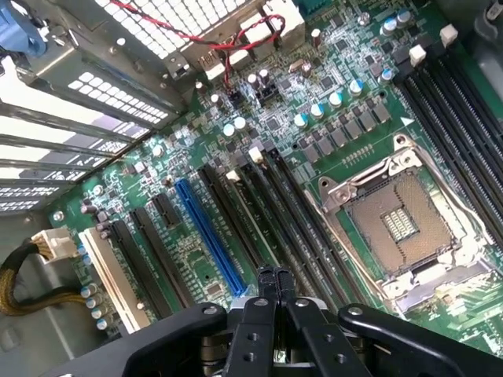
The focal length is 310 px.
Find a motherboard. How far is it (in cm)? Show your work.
Pixel: (315, 169)
Endpoints: (86, 178), (497, 178)
Span in pixels = 497 - 86 = 411 px
Real span ≈ 29.1 cm
Depth = focal length * real span / span in pixels = 310 * 29.1 / 411 = 21.9 cm
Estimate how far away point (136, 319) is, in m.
0.224
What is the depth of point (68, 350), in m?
0.216
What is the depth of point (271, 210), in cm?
21.4
